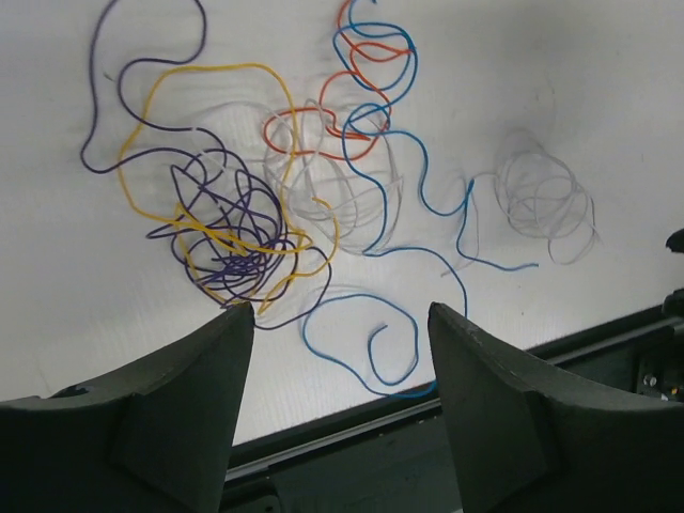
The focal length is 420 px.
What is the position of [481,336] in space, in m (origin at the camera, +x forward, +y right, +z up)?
(0.108, 0.037, -0.017)

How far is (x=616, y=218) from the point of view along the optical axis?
0.40 m

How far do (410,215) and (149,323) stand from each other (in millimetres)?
203

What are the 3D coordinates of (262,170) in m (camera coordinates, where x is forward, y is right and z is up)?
(0.277, -0.051, 0.065)

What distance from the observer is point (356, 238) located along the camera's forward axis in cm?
31.4

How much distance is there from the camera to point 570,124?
1.140ft

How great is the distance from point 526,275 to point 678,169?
19.7cm

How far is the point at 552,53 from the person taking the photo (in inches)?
12.67

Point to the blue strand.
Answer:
(385, 218)

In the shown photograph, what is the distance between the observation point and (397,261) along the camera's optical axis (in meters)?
0.33

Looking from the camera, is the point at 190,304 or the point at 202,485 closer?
the point at 202,485

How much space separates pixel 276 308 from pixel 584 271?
0.994 feet

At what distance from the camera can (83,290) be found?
0.866 feet

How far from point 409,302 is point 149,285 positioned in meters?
0.20

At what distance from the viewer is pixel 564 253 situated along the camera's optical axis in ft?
1.28

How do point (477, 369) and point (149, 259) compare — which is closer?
point (477, 369)

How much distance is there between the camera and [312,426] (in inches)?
14.01

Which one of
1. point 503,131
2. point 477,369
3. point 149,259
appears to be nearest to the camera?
point 477,369

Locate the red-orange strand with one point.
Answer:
(333, 114)
